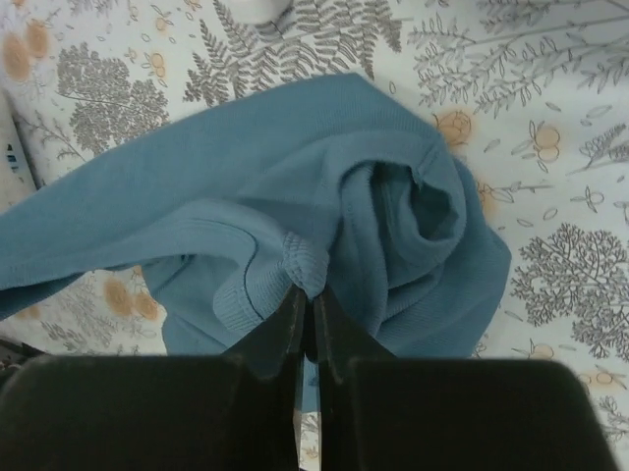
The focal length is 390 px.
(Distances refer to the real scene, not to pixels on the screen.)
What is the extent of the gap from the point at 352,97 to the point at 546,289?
0.145 meters

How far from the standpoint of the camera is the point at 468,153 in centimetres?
20.1

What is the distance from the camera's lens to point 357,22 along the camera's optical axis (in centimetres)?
20.8

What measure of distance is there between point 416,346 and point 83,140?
12.75 inches

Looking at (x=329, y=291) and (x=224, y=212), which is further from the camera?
(x=224, y=212)

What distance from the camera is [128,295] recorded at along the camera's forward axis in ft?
1.212

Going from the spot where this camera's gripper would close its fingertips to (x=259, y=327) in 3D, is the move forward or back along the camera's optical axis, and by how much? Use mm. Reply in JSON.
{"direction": "back", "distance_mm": 53}

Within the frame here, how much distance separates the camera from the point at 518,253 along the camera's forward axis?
20.4cm

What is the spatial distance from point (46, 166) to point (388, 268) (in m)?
0.358

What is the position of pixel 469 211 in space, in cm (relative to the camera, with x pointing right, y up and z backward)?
(7.8, 1.4, -19.4)

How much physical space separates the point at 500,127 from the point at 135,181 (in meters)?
0.216

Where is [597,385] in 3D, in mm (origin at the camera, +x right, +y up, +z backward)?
(151, -78, -204)

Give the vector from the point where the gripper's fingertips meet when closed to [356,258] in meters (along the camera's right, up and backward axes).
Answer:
(0.021, 0.010, -0.037)

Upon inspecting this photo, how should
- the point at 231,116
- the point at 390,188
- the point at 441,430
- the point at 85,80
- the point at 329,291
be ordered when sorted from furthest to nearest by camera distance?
the point at 85,80
the point at 231,116
the point at 390,188
the point at 329,291
the point at 441,430

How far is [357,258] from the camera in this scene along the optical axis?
18.6 cm

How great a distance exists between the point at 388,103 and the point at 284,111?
0.196 ft

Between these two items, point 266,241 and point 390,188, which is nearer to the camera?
point 266,241

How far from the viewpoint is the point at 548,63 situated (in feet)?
0.575

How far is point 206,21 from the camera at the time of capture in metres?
0.249

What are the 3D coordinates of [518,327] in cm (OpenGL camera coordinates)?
(11.4, -4.9, -21.4)

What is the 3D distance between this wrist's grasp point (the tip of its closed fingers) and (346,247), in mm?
43

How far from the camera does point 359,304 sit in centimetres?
18.4

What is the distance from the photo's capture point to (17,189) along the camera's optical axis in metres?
0.357

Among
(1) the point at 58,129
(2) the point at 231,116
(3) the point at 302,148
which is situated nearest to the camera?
(3) the point at 302,148

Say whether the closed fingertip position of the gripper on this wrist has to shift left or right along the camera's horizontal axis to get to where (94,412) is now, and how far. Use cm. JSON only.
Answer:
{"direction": "left", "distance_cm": 1.7}

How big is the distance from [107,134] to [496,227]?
305 millimetres
